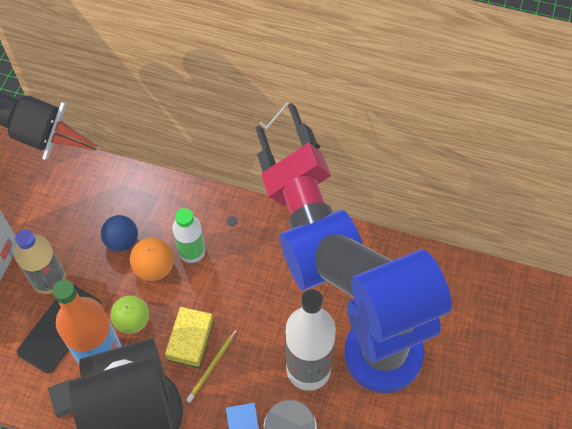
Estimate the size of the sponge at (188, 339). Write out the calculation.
Real span ≈ 9.4 cm
Opposite edges: (181, 363), (197, 310)
Span in the image = √((197 − 181)² + (363 − 310)²) = 55 px
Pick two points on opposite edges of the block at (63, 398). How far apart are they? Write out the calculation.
Real span ≈ 5.3 cm
Opposite edges: (59, 383), (67, 414)
Span in the image = √((67 − 59)² + (414 − 383)²) = 32 px
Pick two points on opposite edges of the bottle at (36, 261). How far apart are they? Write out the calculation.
Real span ≈ 6.1 cm
Opposite edges: (22, 270), (53, 251)
Span in the image = √((53 − 22)² + (270 − 251)²) = 36 px
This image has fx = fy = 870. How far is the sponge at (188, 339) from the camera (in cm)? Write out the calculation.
Distance from the camera = focal length × real span ÷ span in the image = 870 × 9.4 ÷ 55 = 148.7 cm
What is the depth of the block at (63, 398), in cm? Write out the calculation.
Distance from the camera = focal length × real span ÷ span in the image = 870 × 5.3 ÷ 32 = 144.1 cm
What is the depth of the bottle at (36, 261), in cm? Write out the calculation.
Distance from the camera = focal length × real span ÷ span in the image = 870 × 6.1 ÷ 36 = 147.4 cm
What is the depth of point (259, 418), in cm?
144.6
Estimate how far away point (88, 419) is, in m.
1.093
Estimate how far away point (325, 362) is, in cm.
137.1
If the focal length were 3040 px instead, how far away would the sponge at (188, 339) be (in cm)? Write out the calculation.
Distance from the camera = focal length × real span ÷ span in the image = 3040 × 9.4 ÷ 55 = 519.6 cm
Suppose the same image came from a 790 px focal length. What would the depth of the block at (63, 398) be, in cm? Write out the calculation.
Distance from the camera = focal length × real span ÷ span in the image = 790 × 5.3 ÷ 32 = 130.8 cm
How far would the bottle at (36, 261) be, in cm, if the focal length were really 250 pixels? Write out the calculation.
Distance from the camera = focal length × real span ÷ span in the image = 250 × 6.1 ÷ 36 = 42.4 cm
